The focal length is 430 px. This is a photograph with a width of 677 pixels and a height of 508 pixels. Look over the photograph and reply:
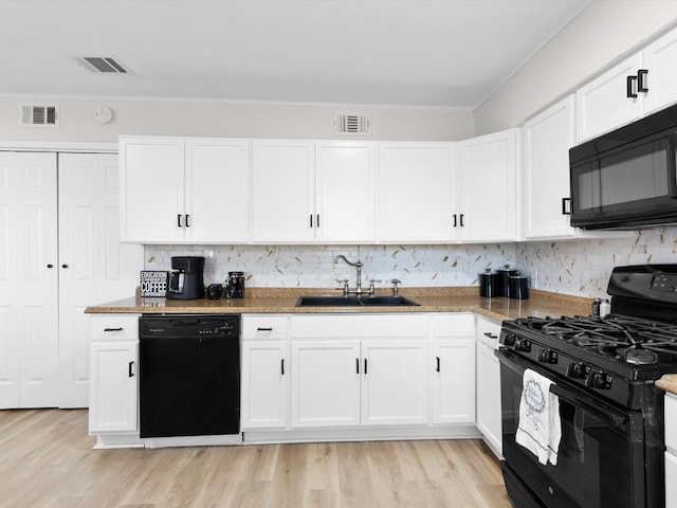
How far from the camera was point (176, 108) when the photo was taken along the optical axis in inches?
135

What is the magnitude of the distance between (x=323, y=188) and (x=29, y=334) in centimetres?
263

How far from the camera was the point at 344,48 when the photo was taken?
260 cm

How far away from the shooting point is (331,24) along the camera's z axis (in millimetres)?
2338

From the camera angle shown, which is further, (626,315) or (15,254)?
(15,254)

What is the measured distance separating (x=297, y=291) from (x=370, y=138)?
1392 mm

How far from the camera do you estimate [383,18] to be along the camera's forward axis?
90.0 inches

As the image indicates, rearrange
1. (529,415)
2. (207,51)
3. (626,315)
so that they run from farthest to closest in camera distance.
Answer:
(207,51) → (626,315) → (529,415)

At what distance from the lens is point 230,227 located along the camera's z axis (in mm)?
3098

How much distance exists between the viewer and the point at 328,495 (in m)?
2.21

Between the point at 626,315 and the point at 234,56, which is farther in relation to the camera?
the point at 234,56

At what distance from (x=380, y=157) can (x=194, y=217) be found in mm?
1414

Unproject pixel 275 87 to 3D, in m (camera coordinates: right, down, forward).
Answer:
(-0.47, -1.23, 3.18)

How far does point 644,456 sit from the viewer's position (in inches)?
50.4

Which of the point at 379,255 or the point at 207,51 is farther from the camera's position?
the point at 379,255

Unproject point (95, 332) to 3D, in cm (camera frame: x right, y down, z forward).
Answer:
(-153, 50, 271)

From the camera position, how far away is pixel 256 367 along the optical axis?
109 inches

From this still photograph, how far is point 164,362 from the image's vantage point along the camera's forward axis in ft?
8.84

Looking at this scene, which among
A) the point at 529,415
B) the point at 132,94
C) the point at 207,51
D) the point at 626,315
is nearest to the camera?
the point at 529,415

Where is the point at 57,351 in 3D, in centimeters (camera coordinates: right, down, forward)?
(-225, 78, 345)

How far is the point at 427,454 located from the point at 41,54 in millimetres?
3469

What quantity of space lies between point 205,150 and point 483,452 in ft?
9.00

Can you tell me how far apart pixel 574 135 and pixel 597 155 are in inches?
10.7
